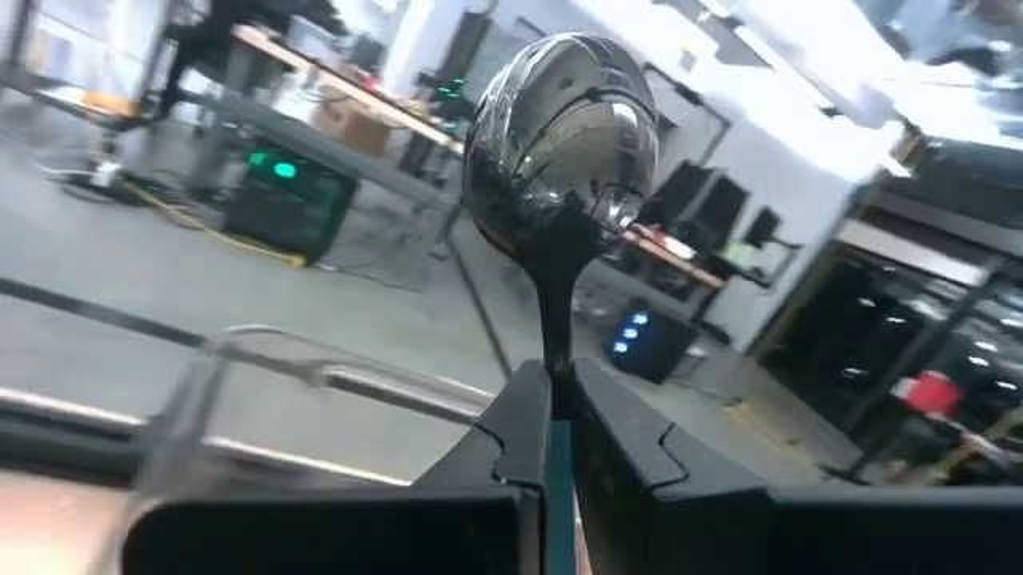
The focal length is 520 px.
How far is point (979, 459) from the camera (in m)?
3.433
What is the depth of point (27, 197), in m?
1.908
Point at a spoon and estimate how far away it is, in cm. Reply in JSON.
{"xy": [560, 165], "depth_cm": 9.7}
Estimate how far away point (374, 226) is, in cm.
348.0
